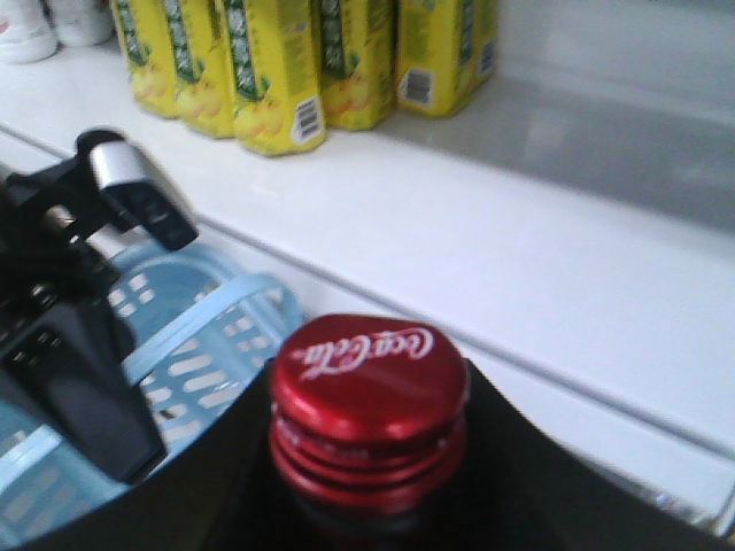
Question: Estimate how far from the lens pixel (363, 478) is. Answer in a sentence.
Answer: The camera is 2.8 inches from pixel (363, 478).

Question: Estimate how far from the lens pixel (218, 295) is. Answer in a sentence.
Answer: The camera is 10.2 inches from pixel (218, 295).

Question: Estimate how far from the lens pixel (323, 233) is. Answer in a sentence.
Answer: The camera is 14.4 inches from pixel (323, 233).

